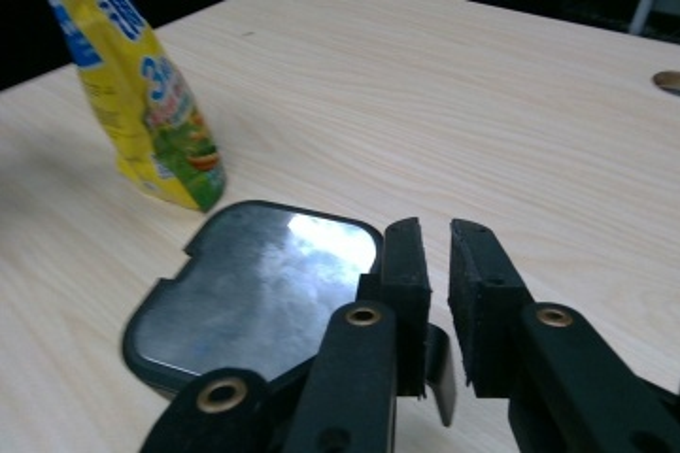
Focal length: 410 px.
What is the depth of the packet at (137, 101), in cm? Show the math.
True size ≈ 5.0 cm
Opposite edges: (99, 118), (184, 81)
Size in the image = √((184 - 99)² + (118 - 81)²) = 93 px
Depth = focal length × true size / size in the image = 410 × 5.0 / 93 = 22.0 cm
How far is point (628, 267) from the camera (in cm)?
24.3
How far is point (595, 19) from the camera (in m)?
1.760
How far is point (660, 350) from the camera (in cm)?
20.8
